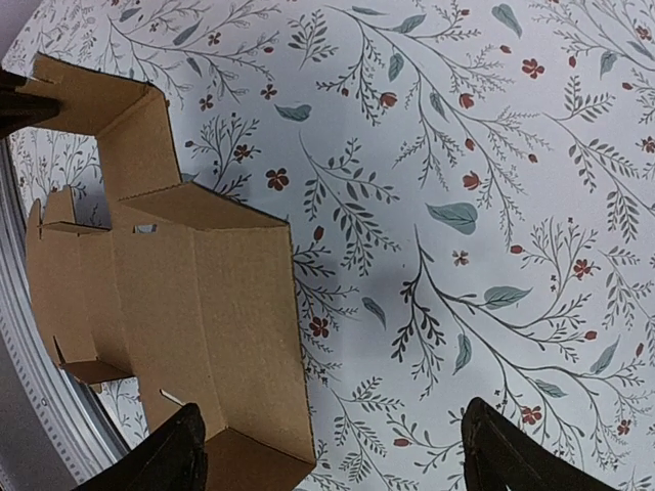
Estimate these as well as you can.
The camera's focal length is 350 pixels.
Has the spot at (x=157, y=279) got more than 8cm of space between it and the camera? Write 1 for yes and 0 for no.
1
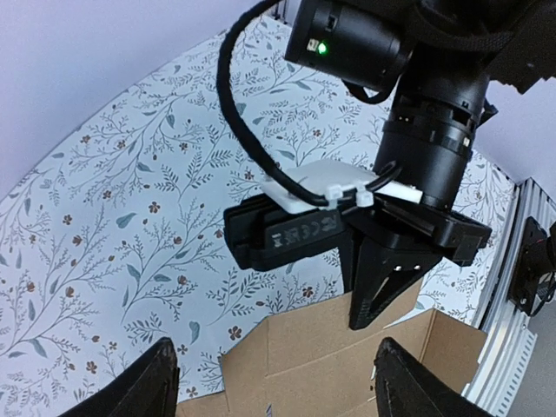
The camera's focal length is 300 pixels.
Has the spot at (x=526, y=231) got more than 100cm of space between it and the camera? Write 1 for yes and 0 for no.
0
